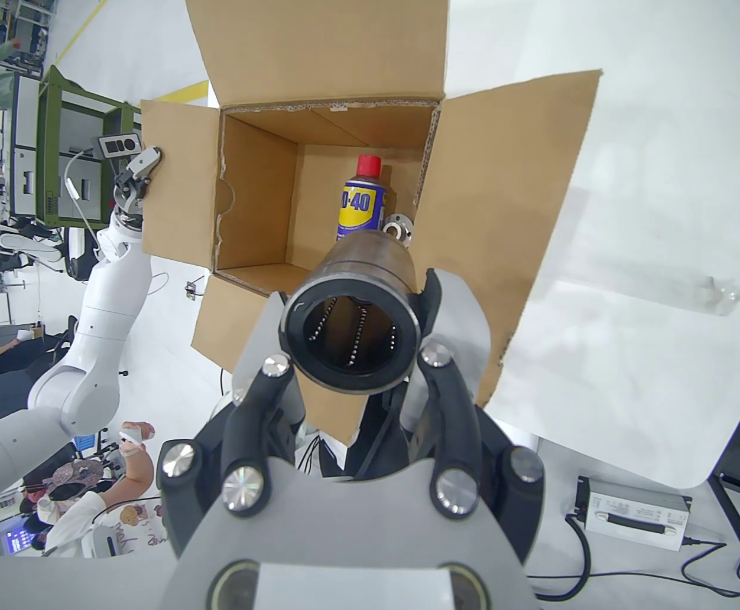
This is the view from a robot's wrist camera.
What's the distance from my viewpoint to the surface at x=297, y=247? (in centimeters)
54.7
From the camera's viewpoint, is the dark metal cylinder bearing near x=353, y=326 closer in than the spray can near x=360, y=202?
Yes.
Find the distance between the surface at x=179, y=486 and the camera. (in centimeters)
6.3
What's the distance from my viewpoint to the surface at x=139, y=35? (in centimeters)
208.6
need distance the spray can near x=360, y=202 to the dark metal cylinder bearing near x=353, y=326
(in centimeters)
30.1
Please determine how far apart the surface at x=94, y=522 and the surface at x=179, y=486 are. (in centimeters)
106.6
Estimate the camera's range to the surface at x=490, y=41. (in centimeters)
33.5
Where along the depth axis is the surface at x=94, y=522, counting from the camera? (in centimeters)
66.3
